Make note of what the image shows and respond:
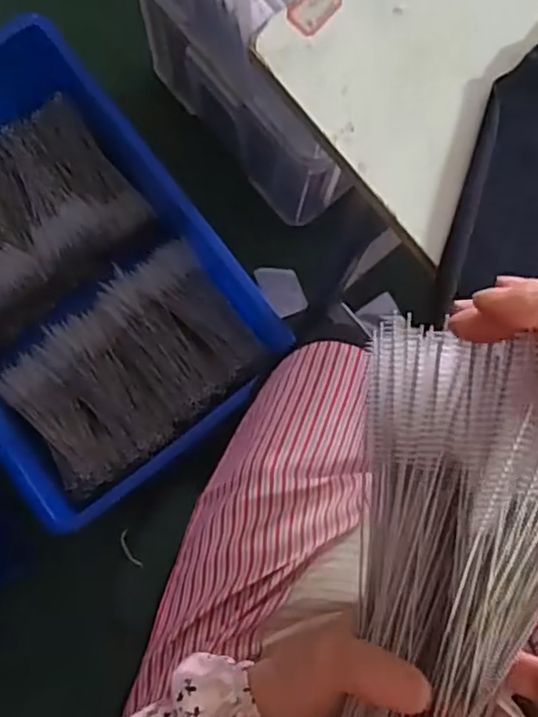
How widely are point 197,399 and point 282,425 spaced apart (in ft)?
1.25

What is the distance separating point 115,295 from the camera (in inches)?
37.19

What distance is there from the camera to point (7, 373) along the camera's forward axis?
93.4cm

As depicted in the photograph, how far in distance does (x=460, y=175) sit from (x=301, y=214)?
2.106 feet

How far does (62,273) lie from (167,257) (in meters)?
0.17

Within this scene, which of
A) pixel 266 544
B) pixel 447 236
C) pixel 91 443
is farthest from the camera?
pixel 91 443

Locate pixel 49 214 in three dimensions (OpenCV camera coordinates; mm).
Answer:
(-328, -208, 957)

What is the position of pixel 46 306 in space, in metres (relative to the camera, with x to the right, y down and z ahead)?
(-0.369, -0.081, 1.044)

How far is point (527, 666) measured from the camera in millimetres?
274

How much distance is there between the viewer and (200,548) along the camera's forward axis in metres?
0.53

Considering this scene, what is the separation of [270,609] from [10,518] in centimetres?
81.9

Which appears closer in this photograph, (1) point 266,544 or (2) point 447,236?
(2) point 447,236

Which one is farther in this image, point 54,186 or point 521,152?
point 54,186

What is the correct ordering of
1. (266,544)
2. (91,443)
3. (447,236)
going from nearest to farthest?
(447,236) < (266,544) < (91,443)

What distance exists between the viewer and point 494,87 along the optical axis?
445 mm

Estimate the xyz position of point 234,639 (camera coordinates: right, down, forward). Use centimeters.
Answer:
(-2.7, 21.5, 45.6)

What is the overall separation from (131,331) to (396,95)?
0.58m

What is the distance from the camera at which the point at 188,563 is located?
52.4 centimetres

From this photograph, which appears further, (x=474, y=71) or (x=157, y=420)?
(x=157, y=420)

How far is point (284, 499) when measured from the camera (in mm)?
522

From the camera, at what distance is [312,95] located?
44.3 centimetres

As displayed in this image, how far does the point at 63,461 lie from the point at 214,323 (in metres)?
0.30

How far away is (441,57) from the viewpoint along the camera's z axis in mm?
454
